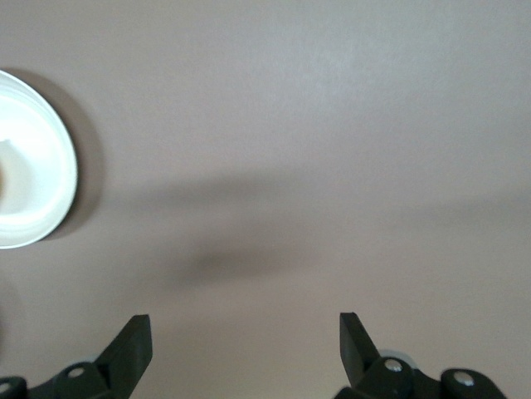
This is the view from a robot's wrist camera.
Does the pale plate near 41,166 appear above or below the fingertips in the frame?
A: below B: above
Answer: B: above
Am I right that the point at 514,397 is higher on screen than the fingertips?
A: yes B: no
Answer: B: no
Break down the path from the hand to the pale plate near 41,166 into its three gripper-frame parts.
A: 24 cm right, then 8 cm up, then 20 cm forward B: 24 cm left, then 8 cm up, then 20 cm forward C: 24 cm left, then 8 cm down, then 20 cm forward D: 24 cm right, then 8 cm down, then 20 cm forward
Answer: B: 24 cm left, then 8 cm up, then 20 cm forward
